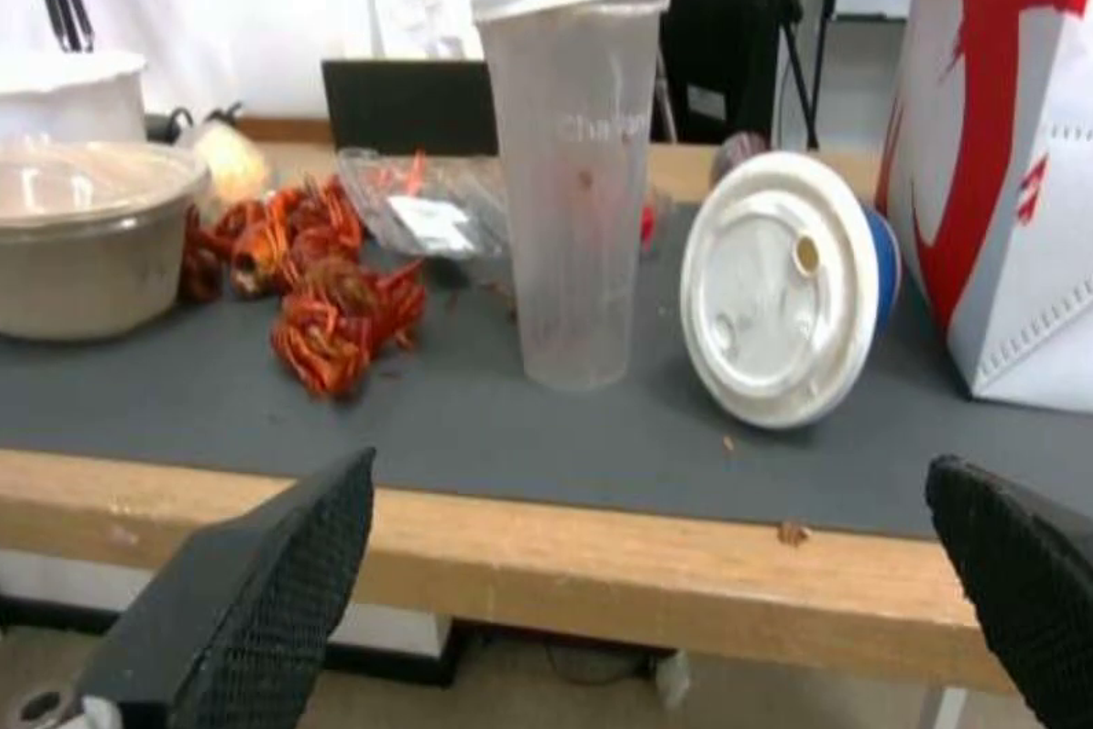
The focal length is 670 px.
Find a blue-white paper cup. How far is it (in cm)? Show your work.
Position in the image: (789, 268)
Endpoints: (687, 244), (874, 337)
Apparent size = sqrt((874 - 687)**2 + (337 - 244)**2) = 209 px
True size ~ 8.7 cm
Distance = focal length * true size / apparent size = 670 * 8.7 / 209 = 27.9 cm
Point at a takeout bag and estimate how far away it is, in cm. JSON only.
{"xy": [1064, 196], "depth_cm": 28.9}
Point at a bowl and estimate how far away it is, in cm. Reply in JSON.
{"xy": [55, 237], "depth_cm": 32.5}
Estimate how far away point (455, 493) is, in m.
0.276
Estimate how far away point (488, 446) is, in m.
0.303
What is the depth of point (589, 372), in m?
0.339
